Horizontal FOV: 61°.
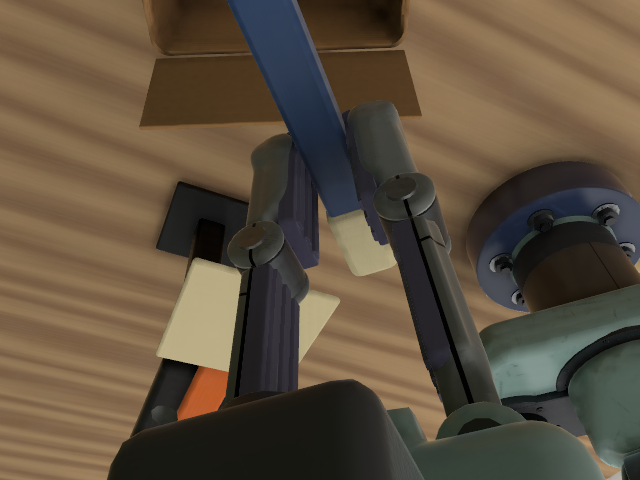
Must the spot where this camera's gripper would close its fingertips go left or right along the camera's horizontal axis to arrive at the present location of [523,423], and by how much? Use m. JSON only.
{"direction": "right", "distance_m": 0.018}

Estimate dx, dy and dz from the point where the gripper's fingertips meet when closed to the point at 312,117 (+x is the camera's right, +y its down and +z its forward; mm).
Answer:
(-5, -14, -6)

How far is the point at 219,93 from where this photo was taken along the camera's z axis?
0.32m

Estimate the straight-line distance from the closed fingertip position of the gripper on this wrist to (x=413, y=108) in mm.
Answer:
199

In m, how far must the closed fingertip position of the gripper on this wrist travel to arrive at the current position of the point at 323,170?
0.005

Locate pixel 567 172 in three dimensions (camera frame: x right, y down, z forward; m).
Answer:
(0.233, -0.064, 0.517)

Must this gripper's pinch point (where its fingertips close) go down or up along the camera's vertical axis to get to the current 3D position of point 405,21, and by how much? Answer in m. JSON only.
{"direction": "up", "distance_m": 0.121}

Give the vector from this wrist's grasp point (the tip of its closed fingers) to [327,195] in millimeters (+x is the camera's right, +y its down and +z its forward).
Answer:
(-1, 3, 9)

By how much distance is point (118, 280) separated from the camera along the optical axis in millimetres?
606

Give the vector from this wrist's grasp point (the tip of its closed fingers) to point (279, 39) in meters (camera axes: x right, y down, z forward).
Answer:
(-0.011, -0.027, -0.017)

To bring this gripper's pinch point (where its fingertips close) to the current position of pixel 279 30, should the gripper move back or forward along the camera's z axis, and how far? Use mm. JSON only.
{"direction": "back", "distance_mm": 18}

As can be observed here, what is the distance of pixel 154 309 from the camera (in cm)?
63.9

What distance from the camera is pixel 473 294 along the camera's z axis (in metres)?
0.65

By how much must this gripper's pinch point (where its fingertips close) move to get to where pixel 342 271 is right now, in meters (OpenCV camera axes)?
(0.022, 0.049, 0.485)

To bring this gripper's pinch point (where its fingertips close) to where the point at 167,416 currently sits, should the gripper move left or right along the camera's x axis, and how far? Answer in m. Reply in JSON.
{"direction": "left", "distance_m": 0.016}

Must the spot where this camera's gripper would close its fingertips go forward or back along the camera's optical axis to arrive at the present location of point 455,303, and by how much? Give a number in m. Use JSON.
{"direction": "back", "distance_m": 0.047}

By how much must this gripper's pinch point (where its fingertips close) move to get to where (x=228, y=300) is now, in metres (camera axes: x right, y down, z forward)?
(-0.048, 0.043, 0.138)

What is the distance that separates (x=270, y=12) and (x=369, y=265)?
0.237 ft
